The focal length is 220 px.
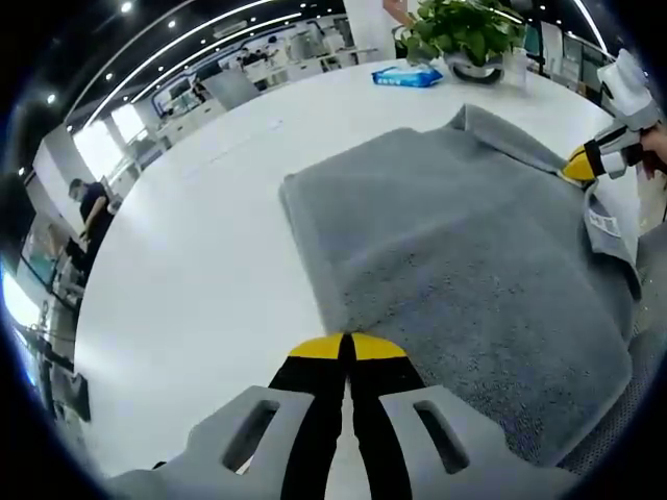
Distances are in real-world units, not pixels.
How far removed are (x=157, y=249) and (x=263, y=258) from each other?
21.4 cm

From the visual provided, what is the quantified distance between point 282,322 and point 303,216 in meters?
0.089

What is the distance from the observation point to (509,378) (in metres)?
0.079

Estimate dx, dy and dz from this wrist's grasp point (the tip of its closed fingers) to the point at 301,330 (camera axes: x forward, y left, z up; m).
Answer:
(0.010, 0.024, -0.006)

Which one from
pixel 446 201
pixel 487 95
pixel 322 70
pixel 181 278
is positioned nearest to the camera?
pixel 446 201

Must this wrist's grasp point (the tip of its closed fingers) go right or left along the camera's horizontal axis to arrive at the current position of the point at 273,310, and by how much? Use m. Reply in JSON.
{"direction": "left", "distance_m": 0.046}

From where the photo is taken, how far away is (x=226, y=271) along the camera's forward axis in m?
0.181

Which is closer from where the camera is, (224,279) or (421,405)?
(421,405)

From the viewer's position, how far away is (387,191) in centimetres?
17.8

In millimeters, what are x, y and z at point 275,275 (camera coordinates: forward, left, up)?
(166, 52, -25)

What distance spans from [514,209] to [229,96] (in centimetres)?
159.7

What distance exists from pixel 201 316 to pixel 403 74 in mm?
597

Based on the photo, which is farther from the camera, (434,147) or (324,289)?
(434,147)

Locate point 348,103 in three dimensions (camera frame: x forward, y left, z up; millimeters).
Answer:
(388, -13, 285)

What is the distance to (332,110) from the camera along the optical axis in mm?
375

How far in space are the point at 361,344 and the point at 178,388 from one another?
16.5cm

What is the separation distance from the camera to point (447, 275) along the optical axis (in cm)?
12.2

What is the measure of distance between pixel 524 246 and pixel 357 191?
14.3 centimetres

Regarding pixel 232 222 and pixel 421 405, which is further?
pixel 232 222

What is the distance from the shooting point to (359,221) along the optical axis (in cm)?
16.5

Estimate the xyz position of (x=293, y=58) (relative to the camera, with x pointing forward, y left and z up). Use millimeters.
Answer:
(2000, 610, 2306)

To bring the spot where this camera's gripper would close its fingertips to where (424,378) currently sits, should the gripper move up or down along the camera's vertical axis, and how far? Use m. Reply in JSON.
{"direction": "down", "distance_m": 0.020}

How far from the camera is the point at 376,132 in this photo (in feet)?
0.902

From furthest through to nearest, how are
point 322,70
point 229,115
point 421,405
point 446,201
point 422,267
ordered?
point 322,70, point 229,115, point 446,201, point 422,267, point 421,405

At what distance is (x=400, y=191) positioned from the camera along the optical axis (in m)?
0.175

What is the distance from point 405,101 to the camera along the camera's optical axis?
343 mm

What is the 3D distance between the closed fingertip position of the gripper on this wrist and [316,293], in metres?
0.028
